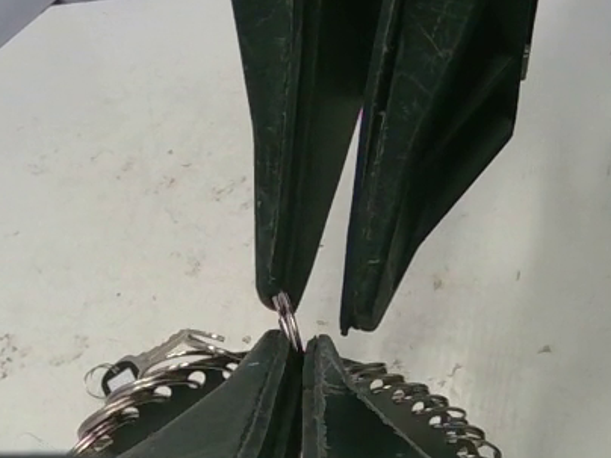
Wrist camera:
Between pixel (253, 20) and the small key seen at (147, 354), the distance is 10.3 inches.
The small key seen at (147, 354) has a depth from the camera of 14.6 inches.
The real-world distance between pixel (481, 360) and pixel (309, 86) is approximately 8.2 inches.
Pixel (253, 20) has a depth from the camera of 5.9 inches.
